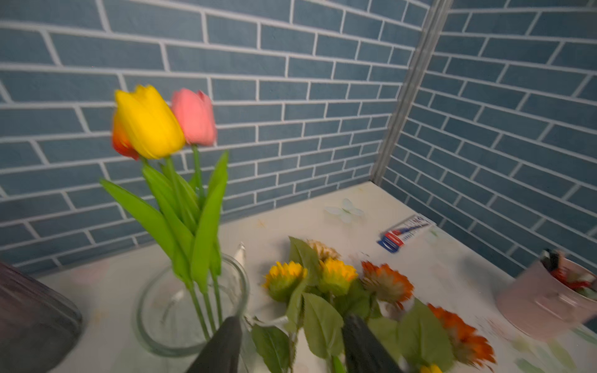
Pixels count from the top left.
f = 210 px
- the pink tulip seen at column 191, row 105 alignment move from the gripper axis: left 78 millimeters, up 75 millimeters
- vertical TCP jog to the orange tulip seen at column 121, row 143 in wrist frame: up 52 millimeters
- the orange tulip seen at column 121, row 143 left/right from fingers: left 126 millimeters
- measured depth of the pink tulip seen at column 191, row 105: 162 millimeters
